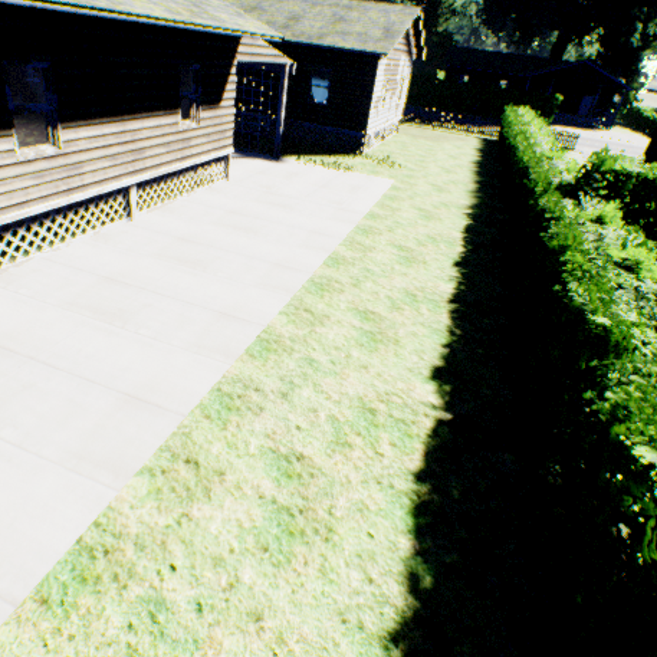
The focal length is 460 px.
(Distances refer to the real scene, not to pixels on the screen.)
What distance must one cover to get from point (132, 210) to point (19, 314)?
4674 millimetres

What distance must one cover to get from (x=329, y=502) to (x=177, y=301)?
15.7 feet

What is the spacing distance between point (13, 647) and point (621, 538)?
4937 mm

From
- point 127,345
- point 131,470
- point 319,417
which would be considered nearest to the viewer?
point 131,470

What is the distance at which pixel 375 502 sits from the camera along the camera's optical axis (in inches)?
210

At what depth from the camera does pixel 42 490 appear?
476 cm

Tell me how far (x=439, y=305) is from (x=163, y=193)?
7910 mm

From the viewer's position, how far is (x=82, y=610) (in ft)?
12.9

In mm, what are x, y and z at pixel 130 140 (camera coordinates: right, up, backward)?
(-4627, 4391, -10179)

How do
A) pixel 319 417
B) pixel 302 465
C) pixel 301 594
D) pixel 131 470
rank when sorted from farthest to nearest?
1. pixel 319 417
2. pixel 302 465
3. pixel 131 470
4. pixel 301 594

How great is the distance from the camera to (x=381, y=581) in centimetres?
460

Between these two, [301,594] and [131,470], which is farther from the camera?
[131,470]

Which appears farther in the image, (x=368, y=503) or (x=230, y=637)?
(x=368, y=503)

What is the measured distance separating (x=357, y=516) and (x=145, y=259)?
6.99 meters

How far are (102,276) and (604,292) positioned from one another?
8.27 metres

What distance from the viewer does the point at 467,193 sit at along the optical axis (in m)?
18.5

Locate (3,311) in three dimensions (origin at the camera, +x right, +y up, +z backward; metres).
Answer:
(-5.32, 0.29, -7.23)

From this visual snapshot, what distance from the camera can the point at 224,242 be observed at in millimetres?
10871

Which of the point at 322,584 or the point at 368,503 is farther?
the point at 368,503

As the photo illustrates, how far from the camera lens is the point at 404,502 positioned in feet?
17.7

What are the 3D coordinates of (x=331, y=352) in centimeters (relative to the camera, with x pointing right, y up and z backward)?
(2, -38, -766)

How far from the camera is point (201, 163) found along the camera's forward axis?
1352 centimetres

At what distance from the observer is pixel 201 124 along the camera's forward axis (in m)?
12.8
